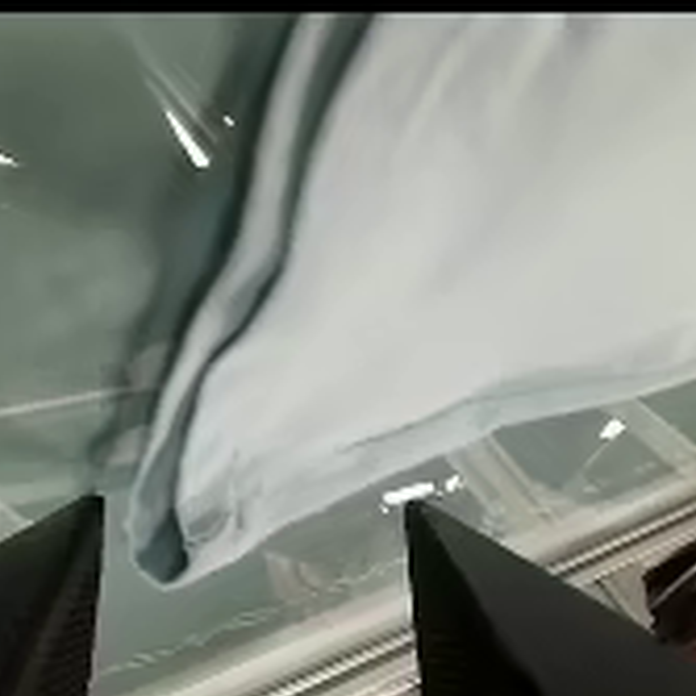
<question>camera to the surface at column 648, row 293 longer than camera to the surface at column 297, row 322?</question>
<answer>yes</answer>
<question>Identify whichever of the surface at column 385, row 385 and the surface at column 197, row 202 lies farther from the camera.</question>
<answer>surface at column 385, row 385</answer>
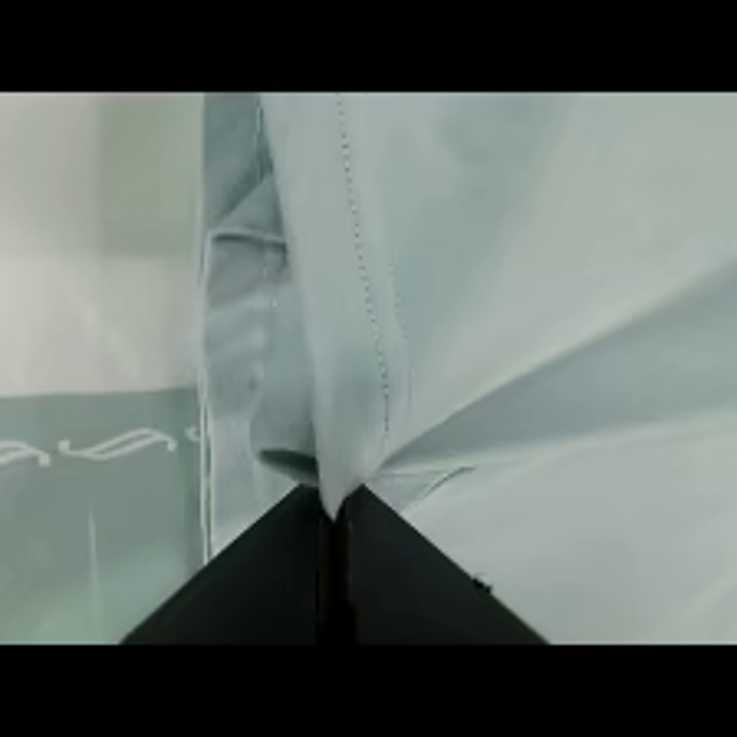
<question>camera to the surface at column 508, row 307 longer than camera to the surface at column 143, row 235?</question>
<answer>yes</answer>
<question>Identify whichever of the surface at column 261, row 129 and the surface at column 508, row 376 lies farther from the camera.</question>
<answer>surface at column 508, row 376</answer>
